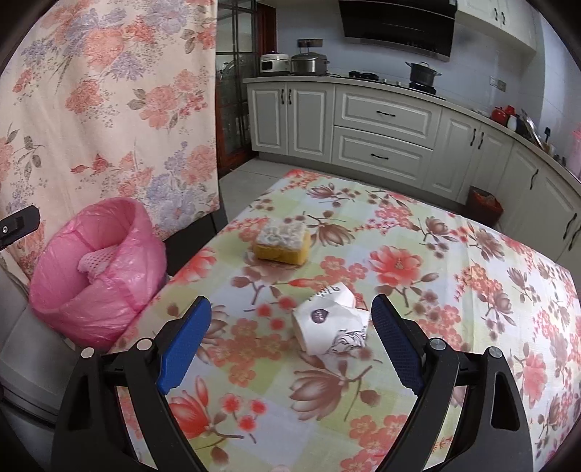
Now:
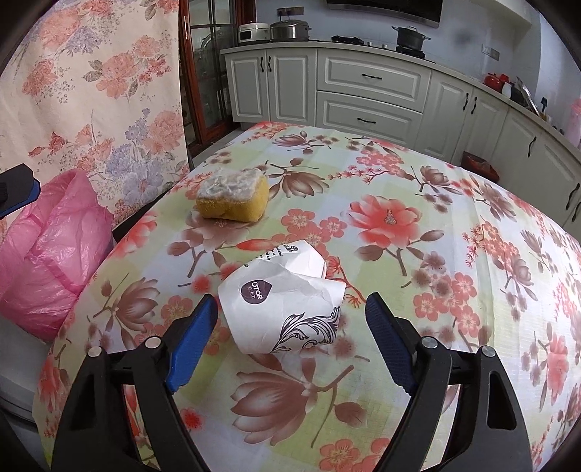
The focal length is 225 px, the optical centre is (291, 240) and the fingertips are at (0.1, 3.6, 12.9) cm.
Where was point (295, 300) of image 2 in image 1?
[341, 321]
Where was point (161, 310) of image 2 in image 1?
[231, 329]
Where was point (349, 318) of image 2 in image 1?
[369, 336]
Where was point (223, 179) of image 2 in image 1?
[277, 230]
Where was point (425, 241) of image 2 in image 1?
[424, 281]
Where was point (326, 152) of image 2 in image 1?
[351, 205]
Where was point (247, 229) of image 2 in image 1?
[295, 270]
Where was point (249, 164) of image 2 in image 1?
[290, 213]
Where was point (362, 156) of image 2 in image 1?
[379, 209]
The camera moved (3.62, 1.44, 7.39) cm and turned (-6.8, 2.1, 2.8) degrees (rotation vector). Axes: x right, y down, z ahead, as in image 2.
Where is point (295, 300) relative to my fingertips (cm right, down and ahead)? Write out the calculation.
Same point in image 1: (341, 321)
Lens distortion: too large to triangulate
Depth by eye ≈ 10.9 cm
Right of the camera = (x − centre x) × depth / focal length = (295 − 291) × 10.9 / 225 = 0.2 cm
Down from the camera = (y − centre y) × depth / focal length = (300 − 240) × 10.9 / 225 = 2.9 cm
Offset = (right, down, depth) − fingertips = (0.2, 2.9, 10.9) − (0.1, 3.6, 12.9) = (0.1, -0.7, -2.0) cm
If I closed now, would that point be between the fingertips? maybe
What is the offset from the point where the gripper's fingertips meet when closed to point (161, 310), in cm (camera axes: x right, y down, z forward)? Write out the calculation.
Same point in image 1: (231, 329)
Lens distortion: too large to triangulate
Depth by eye ≈ 15.1 cm
Right of the camera ≈ -10.4 cm
Down from the camera ≈ 5.6 cm
Offset = (right, down, depth) − fingertips = (-10.4, 5.6, 15.1) − (0.1, 3.6, 12.9) = (-10.5, 2.0, 2.2) cm
If I closed now, would that point be between the fingertips? no
